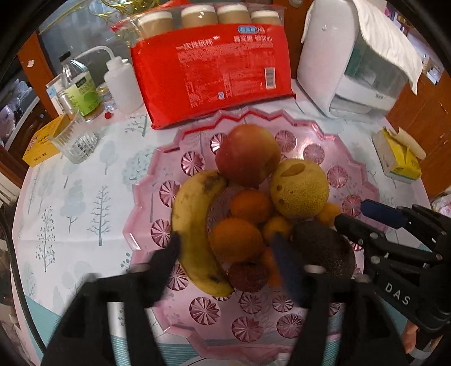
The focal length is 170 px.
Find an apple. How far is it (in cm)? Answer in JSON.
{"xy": [248, 154], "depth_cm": 16.2}
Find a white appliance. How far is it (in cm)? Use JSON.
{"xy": [338, 70], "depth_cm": 19.7}
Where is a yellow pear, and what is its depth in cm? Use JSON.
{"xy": [299, 188], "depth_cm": 15.5}
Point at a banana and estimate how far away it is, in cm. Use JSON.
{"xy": [194, 225], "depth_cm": 14.5}
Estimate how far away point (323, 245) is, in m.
0.124
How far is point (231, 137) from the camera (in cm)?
16.4
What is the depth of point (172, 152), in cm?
17.9
